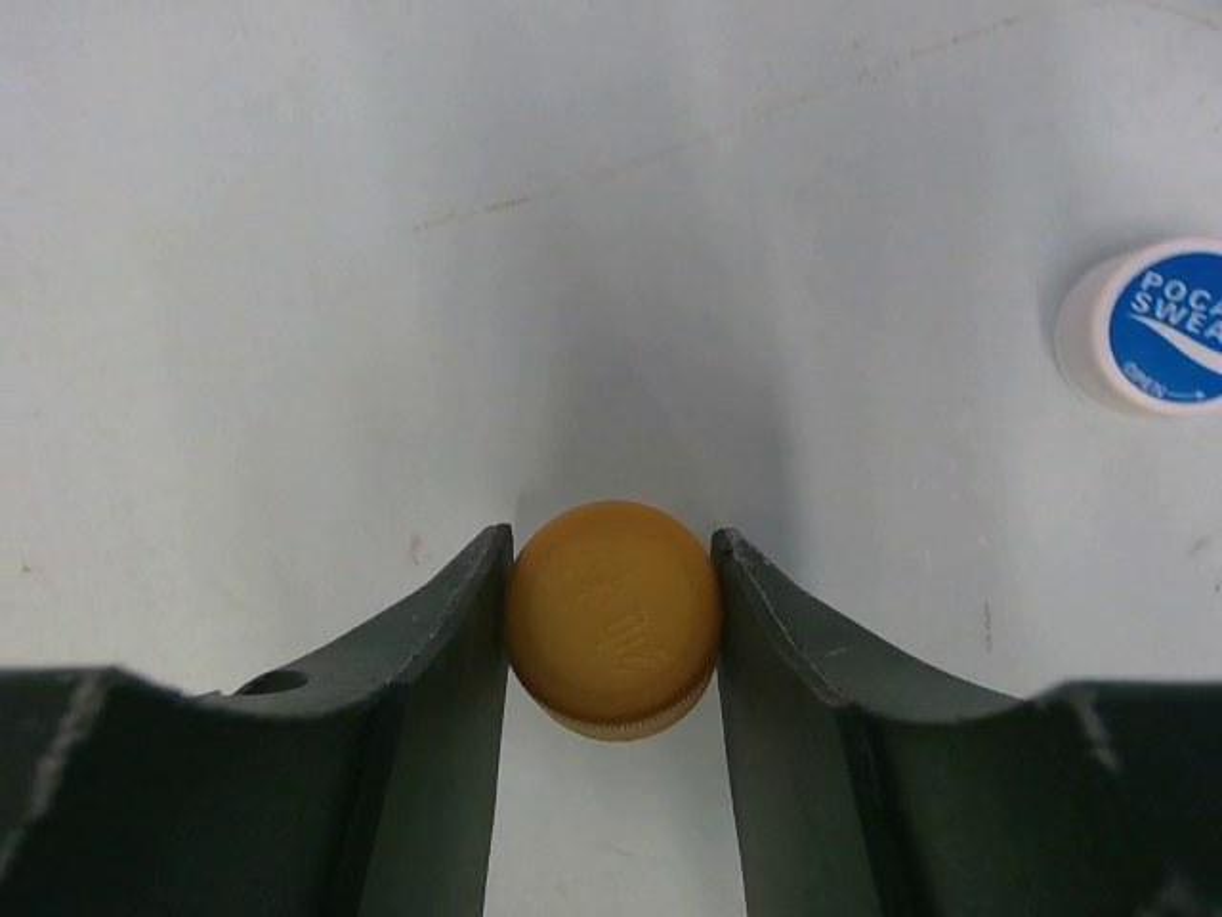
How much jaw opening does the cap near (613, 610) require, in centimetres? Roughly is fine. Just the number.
4
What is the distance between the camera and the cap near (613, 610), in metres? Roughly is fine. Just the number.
0.12
